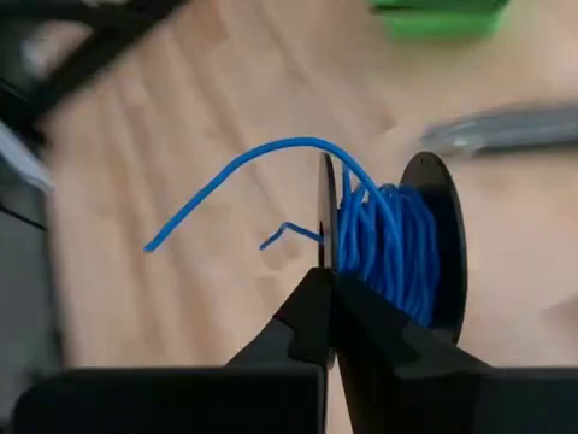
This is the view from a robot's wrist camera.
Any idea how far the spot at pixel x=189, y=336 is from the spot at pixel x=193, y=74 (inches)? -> The distance is about 12 inches.
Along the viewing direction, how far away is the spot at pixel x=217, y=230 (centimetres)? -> The spot at pixel x=217, y=230 sits about 38 centimetres away.
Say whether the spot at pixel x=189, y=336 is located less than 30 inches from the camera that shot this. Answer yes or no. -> Yes
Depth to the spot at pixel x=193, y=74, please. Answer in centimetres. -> Depth: 47 centimetres.
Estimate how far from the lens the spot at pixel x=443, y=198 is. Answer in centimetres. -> It's 12 centimetres away.
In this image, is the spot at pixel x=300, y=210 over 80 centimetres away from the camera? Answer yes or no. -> No
